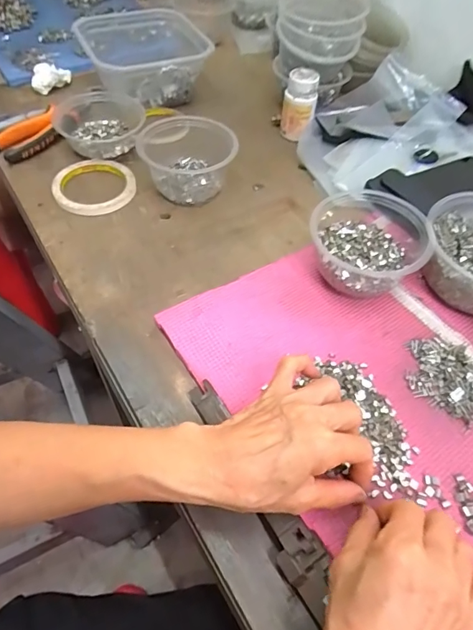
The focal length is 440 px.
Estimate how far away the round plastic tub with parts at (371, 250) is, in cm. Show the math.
Opposite edges: (312, 241), (433, 241)
Real size ≈ 12.3 cm
Size in the image = 433 - 312 = 121 px
Distance = focal length * real size / size in the image = 440 * 12.3 / 121 = 44.7 cm
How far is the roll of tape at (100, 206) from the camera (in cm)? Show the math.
Opposite edges: (51, 191), (136, 184)
Real size ≈ 10.6 cm
Size in the image = sqrt((136 - 51)^2 + (191 - 184)^2) = 85 px
Distance = focal length * real size / size in the image = 440 * 10.6 / 85 = 54.9 cm
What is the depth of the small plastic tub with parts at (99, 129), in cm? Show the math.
Opposite edges: (52, 121), (145, 120)
Real size ≈ 12.5 cm
Size in the image = sqrt((145 - 52)^2 + (121 - 120)^2) = 93 px
Distance = focal length * real size / size in the image = 440 * 12.5 / 93 = 59.1 cm
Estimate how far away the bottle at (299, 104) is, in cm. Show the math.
Opposite edges: (305, 68), (292, 141)
Real size ≈ 10.4 cm
Size in the image = sqrt((305 - 292)^2 + (141 - 68)^2) = 74 px
Distance = focal length * real size / size in the image = 440 * 10.4 / 74 = 61.8 cm
